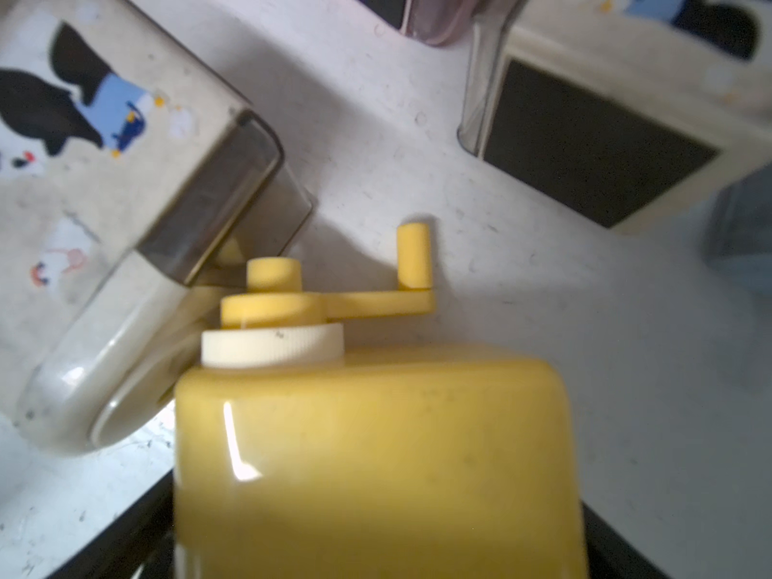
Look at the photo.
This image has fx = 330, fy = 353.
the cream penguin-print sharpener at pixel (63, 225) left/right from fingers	Left: 57 millimeters
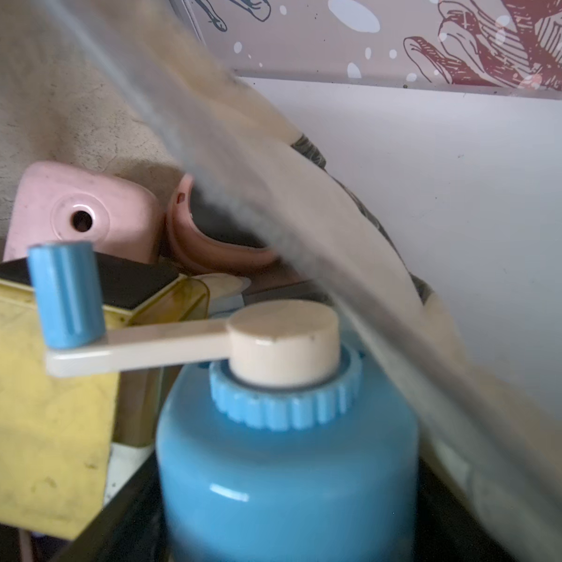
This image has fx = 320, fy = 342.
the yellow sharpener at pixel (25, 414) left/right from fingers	Left: 73 millimeters
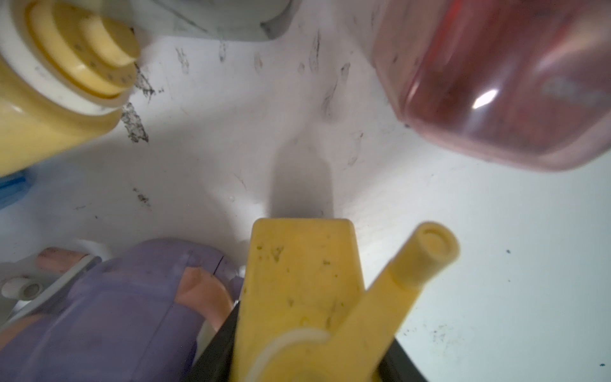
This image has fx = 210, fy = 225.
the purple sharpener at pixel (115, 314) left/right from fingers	Left: 71 millimeters
